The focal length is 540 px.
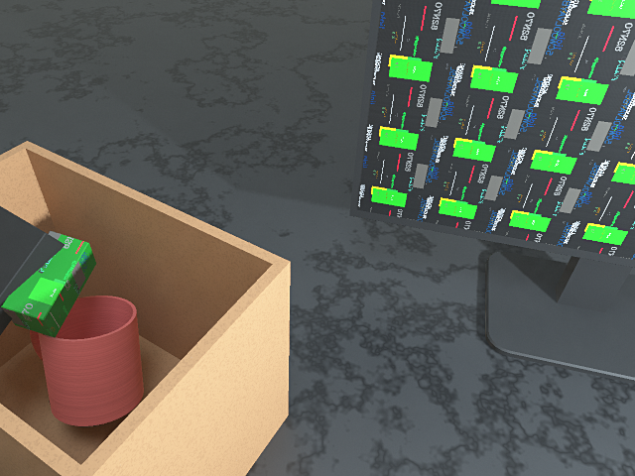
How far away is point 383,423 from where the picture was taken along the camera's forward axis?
55.2cm

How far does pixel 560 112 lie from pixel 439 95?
0.110 metres

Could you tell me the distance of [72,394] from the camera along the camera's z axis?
46.3cm

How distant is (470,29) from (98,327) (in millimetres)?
445

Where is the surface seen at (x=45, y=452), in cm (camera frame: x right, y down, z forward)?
(-14.7, 11.6, 28.9)

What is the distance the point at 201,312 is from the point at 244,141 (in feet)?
1.602

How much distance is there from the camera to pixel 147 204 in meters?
0.448

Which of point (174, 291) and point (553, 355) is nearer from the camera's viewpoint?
point (174, 291)

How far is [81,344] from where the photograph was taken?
1.467ft

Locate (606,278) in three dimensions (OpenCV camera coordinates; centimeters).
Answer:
(32.7, 4.6, 63.0)

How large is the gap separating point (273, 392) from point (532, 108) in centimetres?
35.2

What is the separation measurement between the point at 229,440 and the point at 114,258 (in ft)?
0.717

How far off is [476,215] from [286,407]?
28.8 cm

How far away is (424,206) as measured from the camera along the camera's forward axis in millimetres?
611

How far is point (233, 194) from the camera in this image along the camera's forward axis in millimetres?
820

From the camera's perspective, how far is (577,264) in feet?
2.056

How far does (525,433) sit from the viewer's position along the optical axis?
0.552m

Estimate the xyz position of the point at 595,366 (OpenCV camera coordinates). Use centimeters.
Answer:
(30.3, 14.0, 60.5)

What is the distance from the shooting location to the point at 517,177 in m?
0.561

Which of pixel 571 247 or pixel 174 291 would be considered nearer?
pixel 174 291
